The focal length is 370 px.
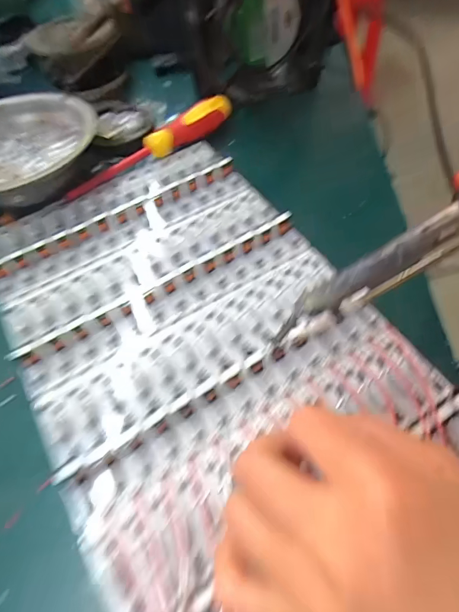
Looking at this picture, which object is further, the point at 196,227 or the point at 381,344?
the point at 196,227

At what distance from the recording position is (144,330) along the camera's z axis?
0.746 ft

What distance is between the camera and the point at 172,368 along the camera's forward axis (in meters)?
0.207

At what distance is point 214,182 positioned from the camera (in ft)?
0.952

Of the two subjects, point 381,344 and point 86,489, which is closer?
point 86,489

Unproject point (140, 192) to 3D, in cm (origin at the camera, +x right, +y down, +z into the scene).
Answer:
(-7.0, -9.0, 29.2)

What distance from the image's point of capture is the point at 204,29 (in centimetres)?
32.9

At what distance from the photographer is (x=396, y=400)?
0.195m

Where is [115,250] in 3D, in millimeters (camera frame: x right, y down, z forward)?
(-82, -40, 266)

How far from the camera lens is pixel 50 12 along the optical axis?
0.709 m

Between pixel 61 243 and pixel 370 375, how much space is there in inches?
8.73

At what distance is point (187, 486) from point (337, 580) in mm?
89

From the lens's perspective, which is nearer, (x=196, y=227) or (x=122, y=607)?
(x=122, y=607)

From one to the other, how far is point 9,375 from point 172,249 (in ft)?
0.414

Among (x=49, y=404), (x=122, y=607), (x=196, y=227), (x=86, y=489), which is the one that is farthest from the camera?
(x=196, y=227)

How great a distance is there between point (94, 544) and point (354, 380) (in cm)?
15.1

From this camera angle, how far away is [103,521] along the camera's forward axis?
0.171 m

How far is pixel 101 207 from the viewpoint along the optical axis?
0.936ft

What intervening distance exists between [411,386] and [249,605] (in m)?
0.133

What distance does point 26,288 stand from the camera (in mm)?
249

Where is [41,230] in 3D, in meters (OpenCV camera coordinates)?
(-0.140, -0.056, 0.277)

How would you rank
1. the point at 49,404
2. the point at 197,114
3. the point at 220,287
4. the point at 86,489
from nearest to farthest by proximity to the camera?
the point at 86,489
the point at 49,404
the point at 220,287
the point at 197,114
